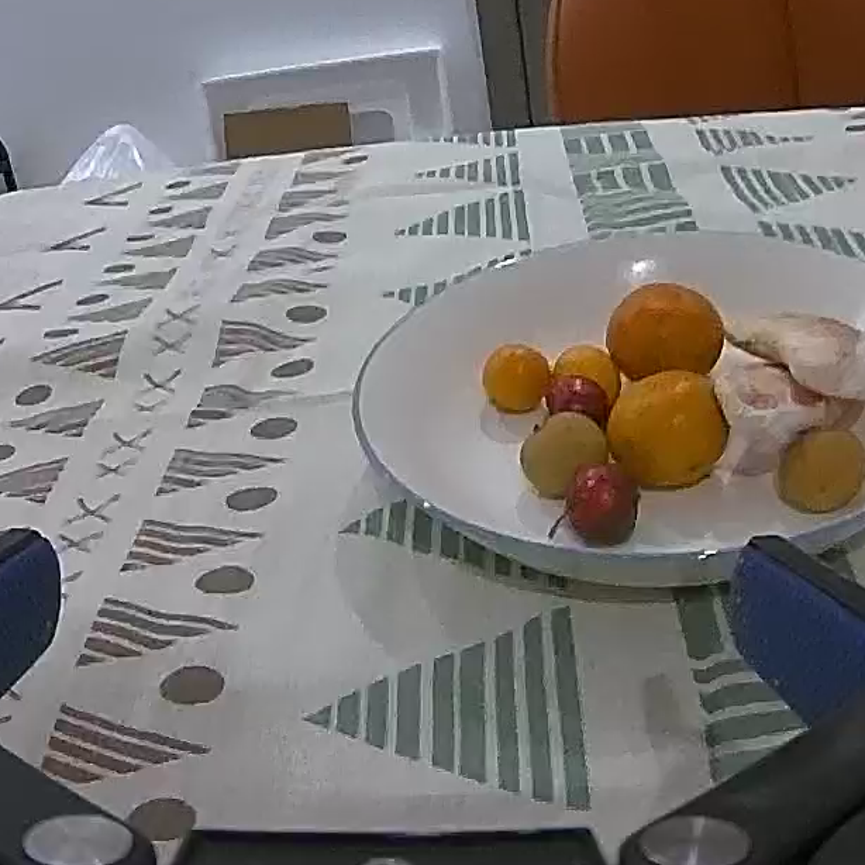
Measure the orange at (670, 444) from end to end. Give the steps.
Physical size ≈ 3.6 cm
Endpoints: (648, 376), (684, 486)
Size in the image = √((684 - 648)² + (486 - 376)²) = 116 px
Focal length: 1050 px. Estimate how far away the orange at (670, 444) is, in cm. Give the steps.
Depth = focal length × physical size / size in the image = 1050 × 3.6 / 116 = 32.6 cm
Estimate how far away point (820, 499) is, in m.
0.294
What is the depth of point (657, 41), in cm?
87.2
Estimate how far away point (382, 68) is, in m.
1.895
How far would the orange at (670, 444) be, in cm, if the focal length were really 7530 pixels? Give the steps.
Depth = focal length × physical size / size in the image = 7530 × 3.6 / 116 = 233.7 cm
